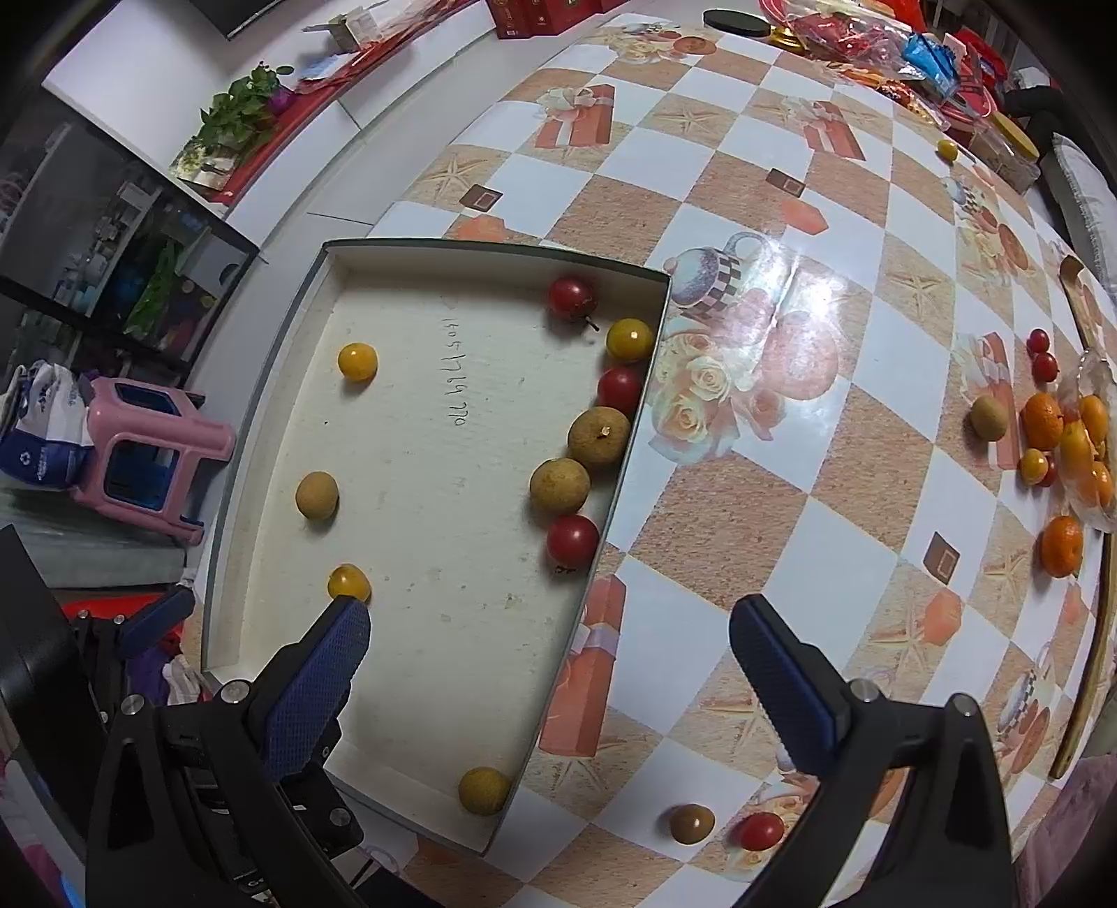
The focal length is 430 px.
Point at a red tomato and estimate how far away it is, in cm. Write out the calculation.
Position in the image: (572, 537)
Endpoints: (572, 515), (572, 568)
Size in pixels = 568 - 515 = 53 px
Physical size ≈ 2.2 cm
Distance from the camera = focal length * physical size / size in pixels = 430 * 2.2 / 53 = 17.8 cm
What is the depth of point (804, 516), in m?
0.17
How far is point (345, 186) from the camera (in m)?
1.07
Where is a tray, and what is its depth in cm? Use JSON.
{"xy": [475, 622], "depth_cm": 19.4}
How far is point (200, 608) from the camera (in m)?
0.23
